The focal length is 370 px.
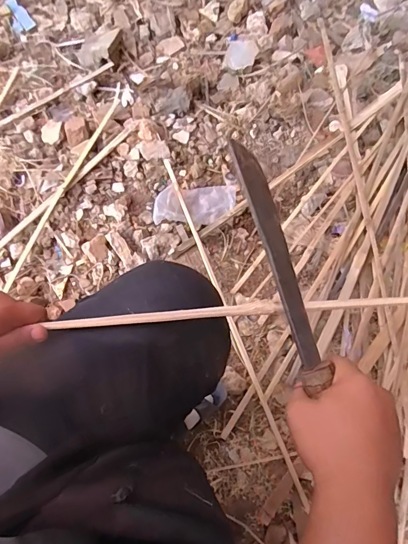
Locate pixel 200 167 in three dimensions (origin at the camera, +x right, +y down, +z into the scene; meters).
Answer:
(-0.014, -0.264, 1.084)

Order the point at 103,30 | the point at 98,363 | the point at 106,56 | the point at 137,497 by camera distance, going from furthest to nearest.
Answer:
1. the point at 103,30
2. the point at 106,56
3. the point at 98,363
4. the point at 137,497

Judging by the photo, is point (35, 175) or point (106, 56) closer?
point (35, 175)

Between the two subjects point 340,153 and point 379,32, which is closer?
point 340,153

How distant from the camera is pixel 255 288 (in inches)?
34.84

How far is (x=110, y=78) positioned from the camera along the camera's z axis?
121.6cm

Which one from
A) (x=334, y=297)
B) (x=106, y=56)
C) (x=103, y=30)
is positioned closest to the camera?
(x=334, y=297)

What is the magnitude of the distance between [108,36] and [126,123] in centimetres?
38.0

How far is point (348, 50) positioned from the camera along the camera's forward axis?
51.92 inches

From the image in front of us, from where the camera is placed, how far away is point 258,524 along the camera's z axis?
622 millimetres

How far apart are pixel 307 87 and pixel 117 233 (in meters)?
0.743

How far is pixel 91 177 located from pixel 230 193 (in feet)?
1.173

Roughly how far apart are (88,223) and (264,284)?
464mm

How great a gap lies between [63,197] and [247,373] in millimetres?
638

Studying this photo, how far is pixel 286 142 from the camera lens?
1.150 metres

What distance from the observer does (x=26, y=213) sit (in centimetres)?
97.4

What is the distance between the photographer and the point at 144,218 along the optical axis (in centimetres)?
97.4

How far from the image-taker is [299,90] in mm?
1219

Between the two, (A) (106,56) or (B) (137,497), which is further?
(A) (106,56)

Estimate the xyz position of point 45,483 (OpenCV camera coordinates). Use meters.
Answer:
(-0.114, 0.152, 0.239)

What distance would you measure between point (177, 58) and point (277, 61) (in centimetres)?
30.4

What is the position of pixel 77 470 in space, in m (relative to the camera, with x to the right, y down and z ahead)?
(-0.102, 0.159, 0.270)

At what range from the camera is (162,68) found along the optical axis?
1262 mm
